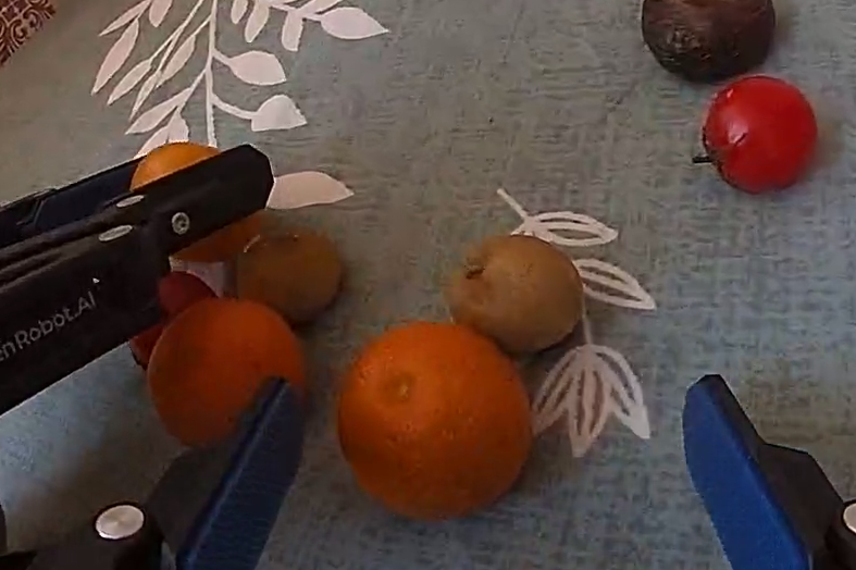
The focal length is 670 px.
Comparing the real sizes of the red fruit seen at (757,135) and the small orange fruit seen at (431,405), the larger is the small orange fruit.
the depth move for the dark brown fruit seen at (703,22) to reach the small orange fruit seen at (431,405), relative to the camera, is closer
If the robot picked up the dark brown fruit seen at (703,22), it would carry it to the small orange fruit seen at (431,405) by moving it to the left in the frame.
